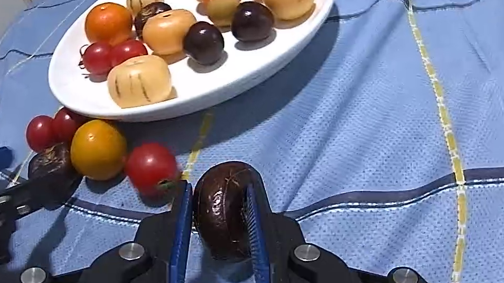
Would you say the dark purple fruit at pixel (251, 19) is wider than 67 millimetres?
No

How far is the plate from where the picture was taken, in mm?
About 173 millimetres

What's the 3D distance the dark purple fruit at pixel (251, 19) to the plate at pixel (211, 88), in mm?
About 80 millimetres

